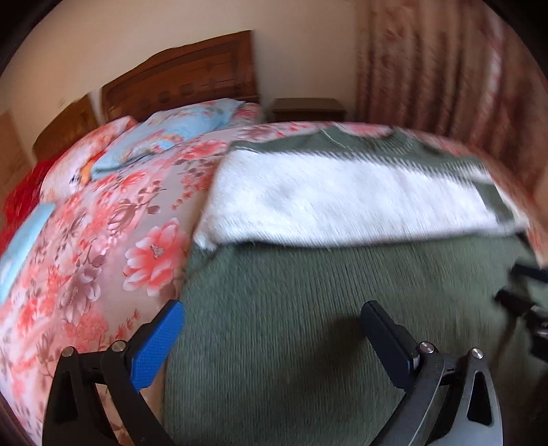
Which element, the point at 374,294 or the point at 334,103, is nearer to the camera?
the point at 374,294

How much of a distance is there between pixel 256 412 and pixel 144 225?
0.211 m

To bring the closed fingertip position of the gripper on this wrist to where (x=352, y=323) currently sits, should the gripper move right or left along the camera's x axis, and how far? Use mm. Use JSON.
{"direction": "right", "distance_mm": 50}

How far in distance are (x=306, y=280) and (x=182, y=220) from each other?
0.141m

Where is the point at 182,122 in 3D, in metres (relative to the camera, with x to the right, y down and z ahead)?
(-0.379, -0.493, 0.733)

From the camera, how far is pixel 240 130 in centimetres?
35.4

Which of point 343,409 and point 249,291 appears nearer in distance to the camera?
point 343,409

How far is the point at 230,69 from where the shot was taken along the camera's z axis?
1112mm

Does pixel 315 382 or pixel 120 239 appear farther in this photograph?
pixel 120 239

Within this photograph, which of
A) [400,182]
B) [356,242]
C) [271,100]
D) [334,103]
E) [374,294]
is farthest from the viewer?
[271,100]

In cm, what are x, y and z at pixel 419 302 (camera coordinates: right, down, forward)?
(10.3, 4.4, 11.6)

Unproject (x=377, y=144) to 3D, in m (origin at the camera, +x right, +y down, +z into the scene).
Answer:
(0.152, -0.136, 0.254)

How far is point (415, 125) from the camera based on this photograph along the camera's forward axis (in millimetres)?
613

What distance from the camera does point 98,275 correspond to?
16.5 cm

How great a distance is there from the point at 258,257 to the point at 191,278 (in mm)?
53

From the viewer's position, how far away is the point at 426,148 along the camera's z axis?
9.75 inches

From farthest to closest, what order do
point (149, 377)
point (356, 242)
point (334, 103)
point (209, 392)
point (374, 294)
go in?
point (334, 103) → point (356, 242) → point (374, 294) → point (209, 392) → point (149, 377)

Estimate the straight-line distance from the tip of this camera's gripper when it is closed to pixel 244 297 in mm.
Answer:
19

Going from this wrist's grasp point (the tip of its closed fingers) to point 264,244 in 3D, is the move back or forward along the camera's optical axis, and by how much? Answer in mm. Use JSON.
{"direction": "forward", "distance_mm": 33}

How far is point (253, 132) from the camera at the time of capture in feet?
1.119

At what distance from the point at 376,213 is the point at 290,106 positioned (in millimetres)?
1321

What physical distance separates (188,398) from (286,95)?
5.719 ft

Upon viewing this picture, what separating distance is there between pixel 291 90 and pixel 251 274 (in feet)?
5.406

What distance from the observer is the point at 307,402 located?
0.088 metres

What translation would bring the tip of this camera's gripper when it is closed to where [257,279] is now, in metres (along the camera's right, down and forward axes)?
(-0.010, -0.007, 0.014)

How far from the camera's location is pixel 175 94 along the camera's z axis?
1209mm

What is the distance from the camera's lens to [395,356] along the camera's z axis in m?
0.067
